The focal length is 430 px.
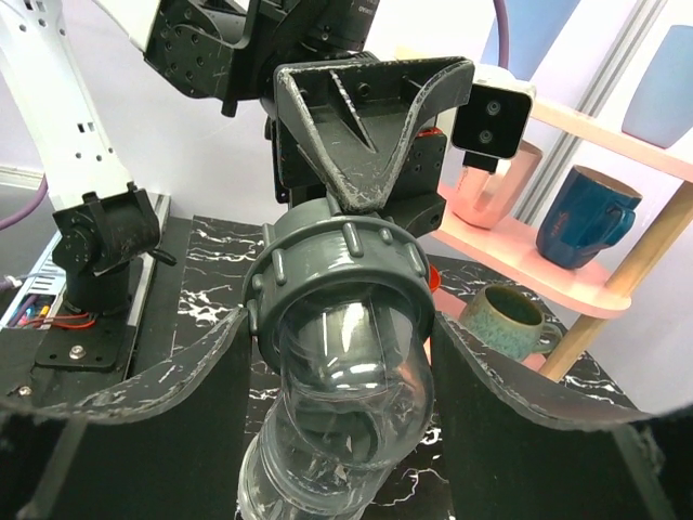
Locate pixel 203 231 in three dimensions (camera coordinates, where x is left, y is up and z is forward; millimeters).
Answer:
(243, 55, 697)

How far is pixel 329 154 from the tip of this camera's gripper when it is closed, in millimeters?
63

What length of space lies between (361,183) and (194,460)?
0.335 ft

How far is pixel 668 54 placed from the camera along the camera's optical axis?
1.358 ft

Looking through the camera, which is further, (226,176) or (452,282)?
(452,282)

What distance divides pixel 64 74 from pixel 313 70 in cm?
32.2

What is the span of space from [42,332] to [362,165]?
0.444m

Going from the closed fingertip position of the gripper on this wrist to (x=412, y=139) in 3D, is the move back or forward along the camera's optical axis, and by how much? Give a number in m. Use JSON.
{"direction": "forward", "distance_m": 0.033}

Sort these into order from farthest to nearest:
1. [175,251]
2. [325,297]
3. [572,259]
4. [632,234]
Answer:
[632,234] → [175,251] → [572,259] → [325,297]

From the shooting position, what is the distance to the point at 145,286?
542 mm

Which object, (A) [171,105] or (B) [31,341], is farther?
(A) [171,105]

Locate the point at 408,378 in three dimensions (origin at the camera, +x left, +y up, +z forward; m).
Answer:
(-0.017, -0.033, 0.125)

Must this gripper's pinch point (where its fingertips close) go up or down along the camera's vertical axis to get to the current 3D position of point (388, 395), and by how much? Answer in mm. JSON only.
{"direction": "down", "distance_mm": 18}

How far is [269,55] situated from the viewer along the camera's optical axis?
0.899ft

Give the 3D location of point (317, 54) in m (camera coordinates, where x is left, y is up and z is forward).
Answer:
(0.021, 0.132, 0.265)

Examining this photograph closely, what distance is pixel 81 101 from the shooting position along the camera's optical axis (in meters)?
0.389

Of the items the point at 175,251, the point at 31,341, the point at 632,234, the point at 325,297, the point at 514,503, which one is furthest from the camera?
the point at 632,234

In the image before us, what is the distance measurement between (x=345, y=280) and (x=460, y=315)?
0.521 metres

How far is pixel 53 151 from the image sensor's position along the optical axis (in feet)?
1.244

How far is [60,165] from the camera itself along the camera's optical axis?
382 mm

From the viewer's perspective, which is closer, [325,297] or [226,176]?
[325,297]

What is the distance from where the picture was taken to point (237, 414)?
0.342ft

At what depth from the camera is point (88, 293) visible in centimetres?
44.5

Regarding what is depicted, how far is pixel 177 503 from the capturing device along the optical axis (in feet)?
0.233

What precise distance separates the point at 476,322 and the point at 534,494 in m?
0.526

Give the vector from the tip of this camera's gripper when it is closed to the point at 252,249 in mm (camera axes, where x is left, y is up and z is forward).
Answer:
(159, 44, 547)

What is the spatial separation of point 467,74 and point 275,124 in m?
0.098
